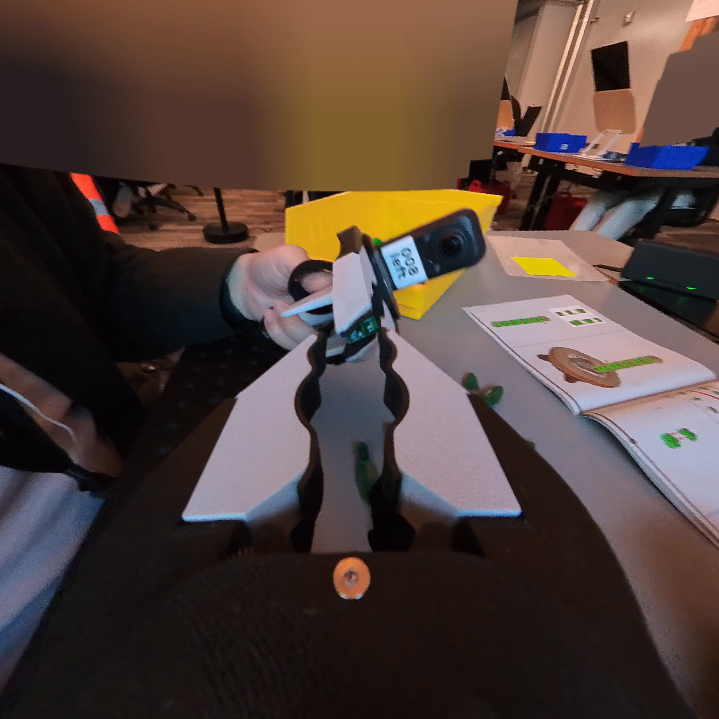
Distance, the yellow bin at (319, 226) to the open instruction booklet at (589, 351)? 14.9 in.
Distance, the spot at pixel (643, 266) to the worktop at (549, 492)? 24.1 in.
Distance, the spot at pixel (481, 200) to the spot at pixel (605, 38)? 292.2 in.
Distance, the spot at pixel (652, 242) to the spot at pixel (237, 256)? 23.4 in.
